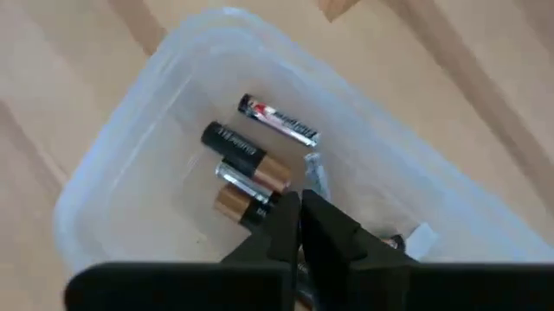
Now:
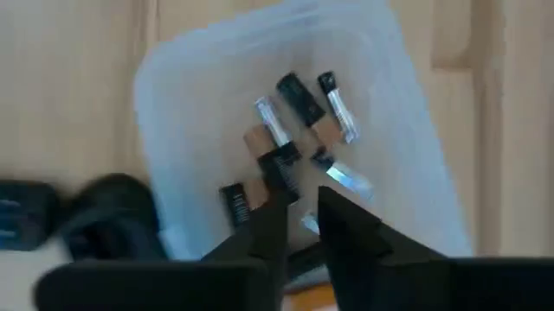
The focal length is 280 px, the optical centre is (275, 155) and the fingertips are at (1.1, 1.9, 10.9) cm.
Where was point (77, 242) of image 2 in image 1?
out of view
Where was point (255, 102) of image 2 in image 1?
[216, 170]
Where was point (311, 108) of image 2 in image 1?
[248, 149]
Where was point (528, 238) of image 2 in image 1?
out of view
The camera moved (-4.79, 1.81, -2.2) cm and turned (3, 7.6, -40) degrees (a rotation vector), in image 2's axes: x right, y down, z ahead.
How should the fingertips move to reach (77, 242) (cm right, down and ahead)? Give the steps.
Same point in image 1: out of view, so can't triangulate
Estimated depth ≈ 15.6 cm
Right of the camera = (x - centre x) · depth / focal length = (77 - 275) · 15.6 / 280 = -11.0 cm
Down from the camera = (y - centre y) · depth / focal length = (242 - 155) · 15.6 / 280 = 4.8 cm
Offset = (right, down, depth) - fingertips = (-11.0, 4.8, 15.6) - (1.1, 1.9, 10.9) = (-12.1, 2.9, 4.7) cm
Is that point where the fingertips would close? no
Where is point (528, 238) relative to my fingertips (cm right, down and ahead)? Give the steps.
Same point in image 1: out of view, so can't triangulate
Estimated depth ≈ 17.1 cm
Right of the camera ≈ 15.7 cm
Down from the camera ≈ 5.1 cm
Offset = (right, down, depth) - fingertips = (15.7, 5.1, 17.1) - (1.1, 1.9, 10.9) = (14.6, 3.2, 6.2) cm
Is that point where the fingertips would close? no
